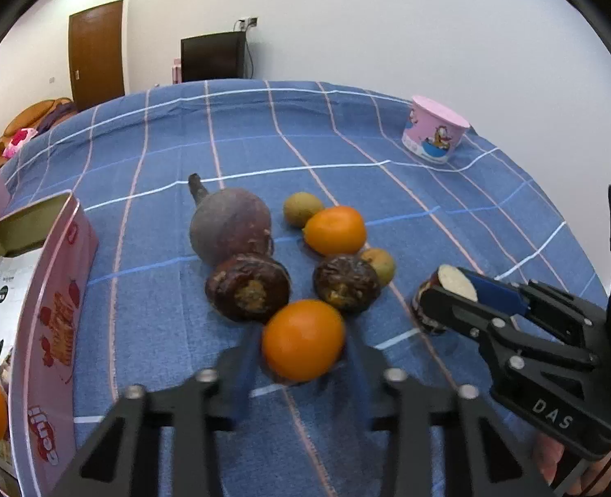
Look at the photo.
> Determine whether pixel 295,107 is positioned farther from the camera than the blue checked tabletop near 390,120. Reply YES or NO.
NO.
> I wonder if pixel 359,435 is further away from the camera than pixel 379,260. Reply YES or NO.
NO.
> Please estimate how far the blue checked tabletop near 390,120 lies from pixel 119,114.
430 millimeters.
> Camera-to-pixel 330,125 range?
345 millimeters.
